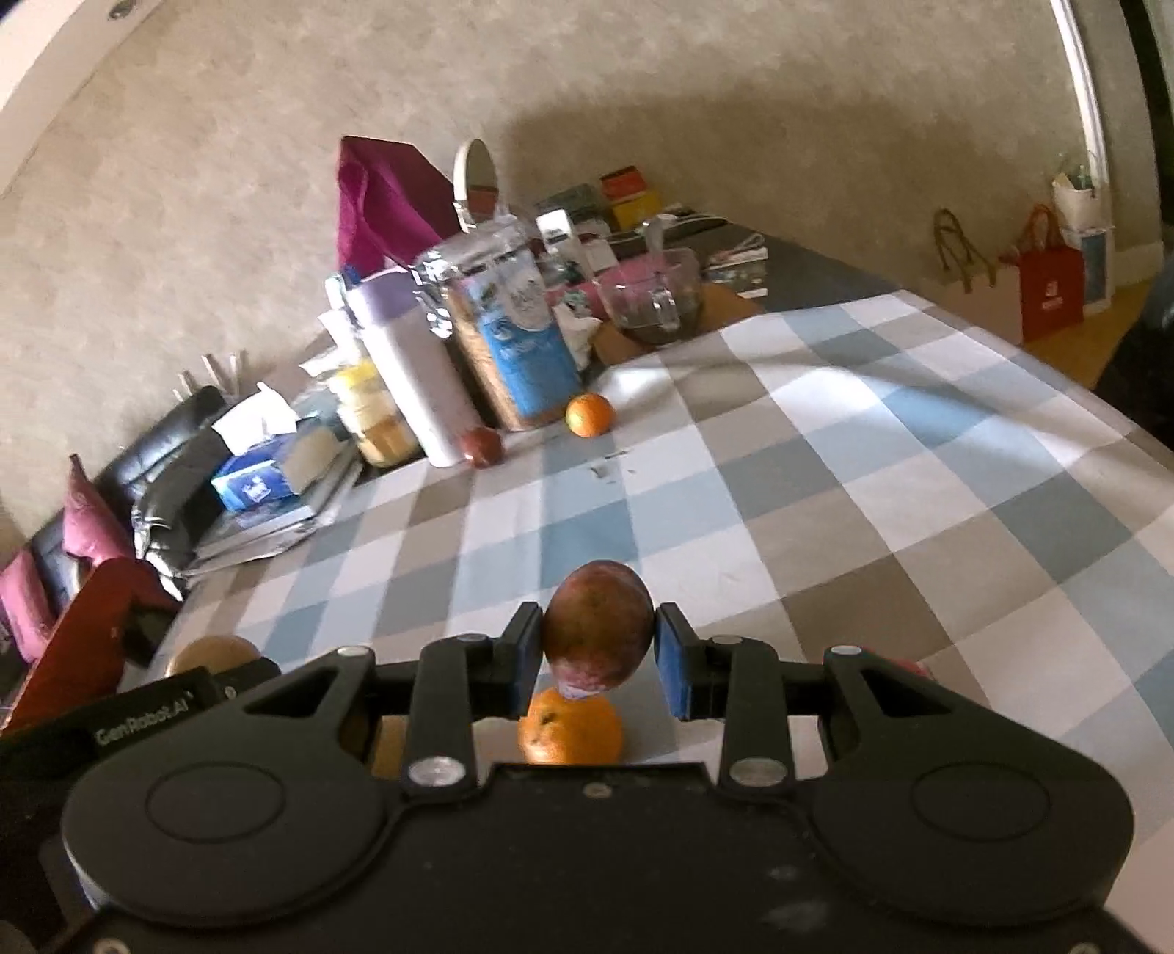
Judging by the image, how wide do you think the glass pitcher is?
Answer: 9.0cm
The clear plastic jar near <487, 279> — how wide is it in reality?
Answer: 8.4cm
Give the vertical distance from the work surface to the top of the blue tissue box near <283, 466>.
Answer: 7.4cm
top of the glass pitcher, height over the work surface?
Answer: 9.8cm
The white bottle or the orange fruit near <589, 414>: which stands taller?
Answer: the white bottle
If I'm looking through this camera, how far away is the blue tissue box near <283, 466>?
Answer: 53.3cm
